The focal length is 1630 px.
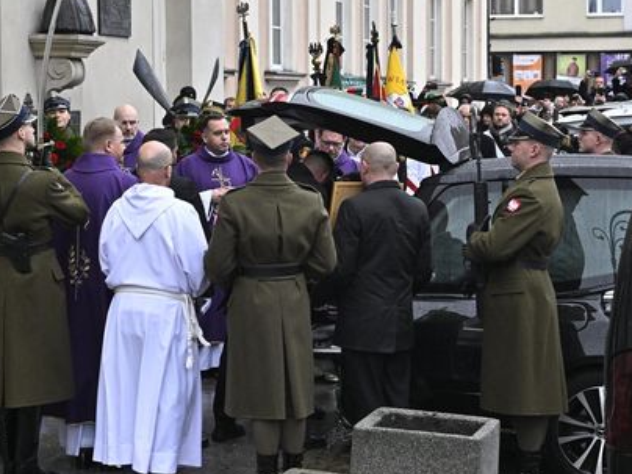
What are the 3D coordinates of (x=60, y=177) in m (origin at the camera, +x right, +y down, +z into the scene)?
(-1.31, -0.30, 8.31)

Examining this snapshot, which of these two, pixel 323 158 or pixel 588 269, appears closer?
pixel 588 269

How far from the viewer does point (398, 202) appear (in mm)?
8578

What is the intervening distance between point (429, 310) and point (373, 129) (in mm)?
1123

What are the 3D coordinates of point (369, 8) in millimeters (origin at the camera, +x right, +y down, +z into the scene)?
(1020, -4315, 30835)

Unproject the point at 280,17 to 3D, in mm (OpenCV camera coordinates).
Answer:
(-548, -3412, 25419)

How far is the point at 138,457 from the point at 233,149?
4380mm

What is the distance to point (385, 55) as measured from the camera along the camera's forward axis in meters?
31.7

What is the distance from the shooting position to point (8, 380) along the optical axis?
8319 mm

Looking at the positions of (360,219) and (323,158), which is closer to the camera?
(360,219)

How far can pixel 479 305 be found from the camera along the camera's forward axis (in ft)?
27.7

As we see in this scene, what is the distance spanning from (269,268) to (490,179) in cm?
163

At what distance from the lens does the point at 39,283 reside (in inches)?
330

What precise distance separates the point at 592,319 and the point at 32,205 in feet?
9.81

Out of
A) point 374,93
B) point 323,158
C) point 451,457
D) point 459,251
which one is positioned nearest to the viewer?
point 451,457

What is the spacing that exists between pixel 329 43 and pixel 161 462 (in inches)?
419

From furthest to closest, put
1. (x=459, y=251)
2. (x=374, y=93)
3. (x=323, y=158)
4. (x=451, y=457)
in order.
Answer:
(x=374, y=93) > (x=323, y=158) > (x=459, y=251) > (x=451, y=457)

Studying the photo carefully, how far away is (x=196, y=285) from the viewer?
27.2 feet

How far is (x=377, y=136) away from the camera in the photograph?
9369 mm

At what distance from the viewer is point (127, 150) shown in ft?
38.9

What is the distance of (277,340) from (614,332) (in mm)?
2412

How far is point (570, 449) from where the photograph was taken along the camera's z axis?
8.73 metres
